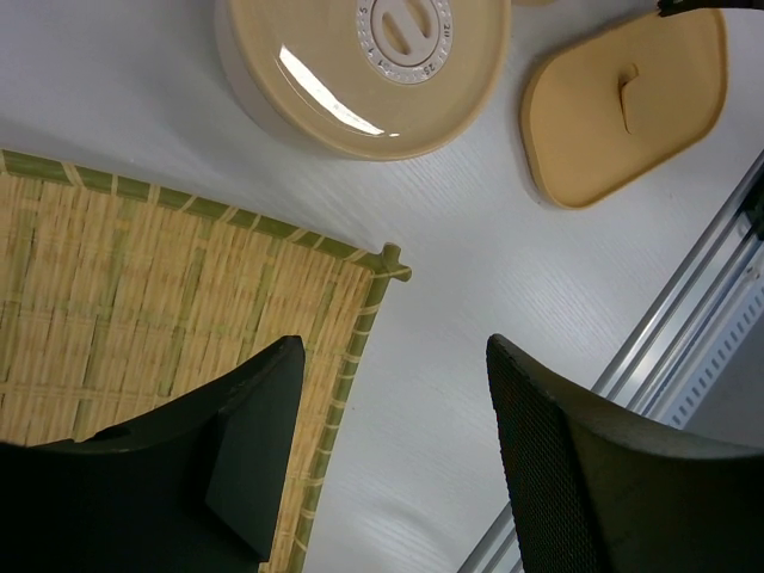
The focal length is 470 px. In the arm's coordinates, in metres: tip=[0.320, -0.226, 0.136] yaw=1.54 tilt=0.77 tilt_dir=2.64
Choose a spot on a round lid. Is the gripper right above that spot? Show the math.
Round lid: at (380, 78)
Where the gripper would land: (309, 285)
Error right in the image ≈ 0.017 m
Error up in the image ≈ 0.093 m
Image right, in the arm's axes = (cos(yaw), sin(yaw)) = (cos(1.54), sin(1.54)) = (0.031, 1.000)
Image up, in the arm's axes = (-sin(yaw), cos(yaw)) = (-1.000, 0.031)
Move = error right * image right + error up * image up = 0.017 * (0.031, 1.000) + 0.093 * (-1.000, 0.031) = (-0.092, 0.020) m
Goal = tip + move = (0.320, -0.226) + (-0.092, 0.020) = (0.228, -0.206) m
Distance to move = sqrt((-0.092)^2 + 0.020^2) = 0.094 m
Lined up (within 0.02 m)? 0.094 >= 0.02, so no
